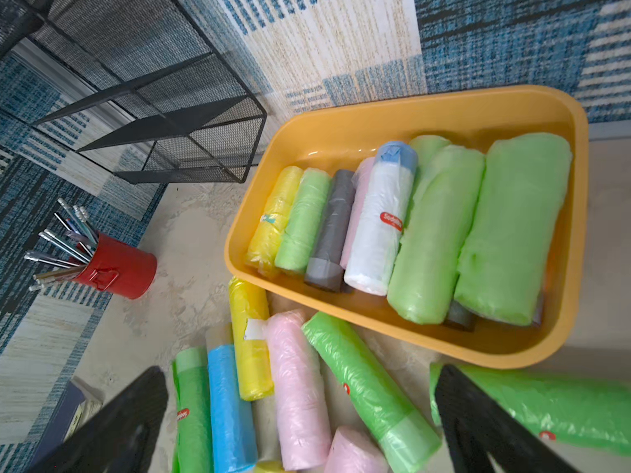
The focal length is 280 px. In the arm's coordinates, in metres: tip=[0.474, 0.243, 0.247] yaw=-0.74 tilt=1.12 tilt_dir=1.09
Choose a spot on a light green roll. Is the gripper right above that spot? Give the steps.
Light green roll: pixel (512, 227)
Where the gripper would land: (408, 411)
Error right in the picture ≈ 0.107 m
Error up in the picture ≈ 0.103 m
Picture right, in the arm's axes = (cos(yaw), sin(yaw)) = (cos(-0.74), sin(-0.74)) = (0.738, -0.674)
Picture up, in the arm's axes = (-sin(yaw), cos(yaw)) = (0.674, 0.738)
Move = error right * picture right + error up * picture up = 0.107 * (0.738, -0.674) + 0.103 * (0.674, 0.738) = (0.148, 0.004) m
New position = tip + move = (0.474, 0.243) + (0.148, 0.004) = (0.622, 0.247) m
Distance to move = sqrt(0.148^2 + 0.004^2) = 0.148 m
Lined up (within 0.02 m)? 0.148 >= 0.02, so no
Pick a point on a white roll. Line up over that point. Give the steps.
White roll: pixel (377, 240)
Where the gripper would land: (408, 411)
Error right in the picture ≈ 0.009 m, after correcting for the viewing angle (in raw pixels, the point is left of the landing spot)
Error up in the picture ≈ 0.126 m
Picture right, in the arm's axes = (cos(yaw), sin(yaw)) = (cos(-0.74), sin(-0.74)) = (0.738, -0.674)
Picture up, in the arm's axes = (-sin(yaw), cos(yaw)) = (0.674, 0.738)
Move = error right * picture right + error up * picture up = 0.009 * (0.738, -0.674) + 0.126 * (0.674, 0.738) = (0.092, 0.087) m
New position = tip + move = (0.474, 0.243) + (0.092, 0.087) = (0.566, 0.330) m
Distance to move = sqrt(0.092^2 + 0.087^2) = 0.127 m
Lined up before the move (within 0.02 m)? 0.127 >= 0.02, so no
